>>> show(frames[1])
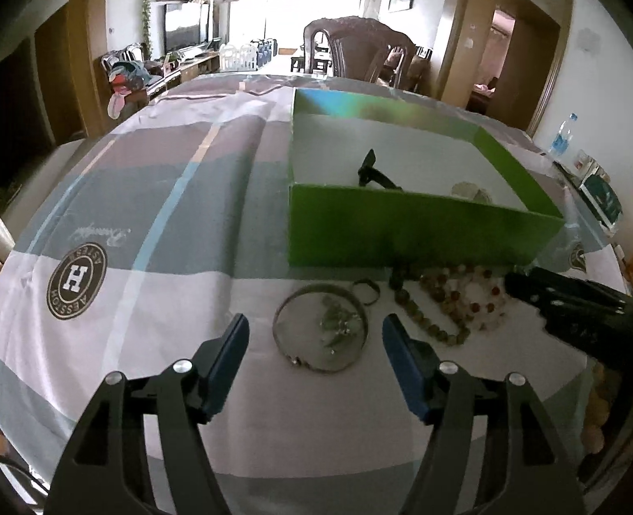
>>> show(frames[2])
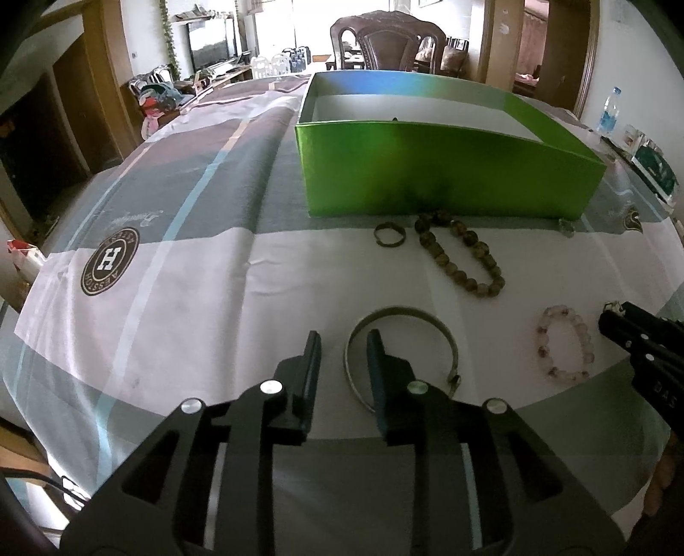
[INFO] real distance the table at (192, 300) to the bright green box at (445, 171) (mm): 187
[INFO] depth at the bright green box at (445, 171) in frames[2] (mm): 159
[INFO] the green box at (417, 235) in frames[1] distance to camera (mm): 166
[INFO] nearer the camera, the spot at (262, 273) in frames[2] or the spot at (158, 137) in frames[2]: spot at (262, 273) in frames[2]
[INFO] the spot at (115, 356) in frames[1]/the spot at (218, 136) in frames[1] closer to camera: spot at (115, 356) in frames[1]
